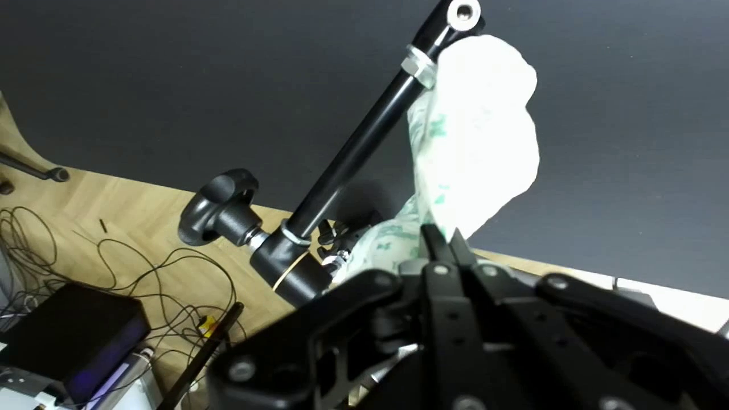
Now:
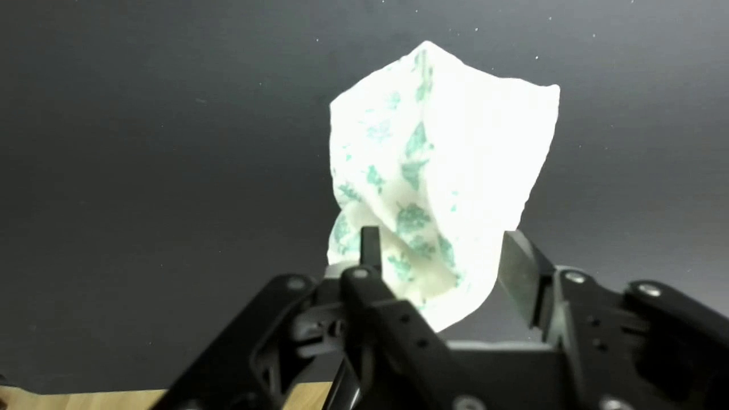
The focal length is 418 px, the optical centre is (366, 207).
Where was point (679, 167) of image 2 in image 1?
[690, 94]
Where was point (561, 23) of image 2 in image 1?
out of view
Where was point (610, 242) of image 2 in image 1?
[599, 152]
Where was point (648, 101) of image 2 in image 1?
[690, 16]
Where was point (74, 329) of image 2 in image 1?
[92, 109]
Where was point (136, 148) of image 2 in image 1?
out of view
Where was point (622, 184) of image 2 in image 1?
[632, 98]
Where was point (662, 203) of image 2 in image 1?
[660, 126]
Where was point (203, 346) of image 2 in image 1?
[207, 155]
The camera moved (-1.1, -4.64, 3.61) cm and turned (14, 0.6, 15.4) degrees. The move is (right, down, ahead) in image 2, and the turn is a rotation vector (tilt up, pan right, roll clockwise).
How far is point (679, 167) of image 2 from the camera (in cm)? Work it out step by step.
In image 1: (690, 94)
Lens distortion: small
Without the rotation = (690, 94) rotated by (-14, -0.6, -15.4) degrees = (639, 123)
Parallax in y = 123 - 167 = -44 px
Pixels from centre = 123 - 207 = -84 px
Depth = (focal length * move down - pixels from centre * move ahead) / parallax = (418 * (-4.64) - (-84) * 3.61) / (-44) = (-1939.52 - (-303.24)) / (-44) = -1636.28 / (-44) = 37.2 cm
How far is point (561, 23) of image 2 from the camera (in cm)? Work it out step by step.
In image 1: out of view, so can't triangulate
Estimated depth ~ 34.2 cm
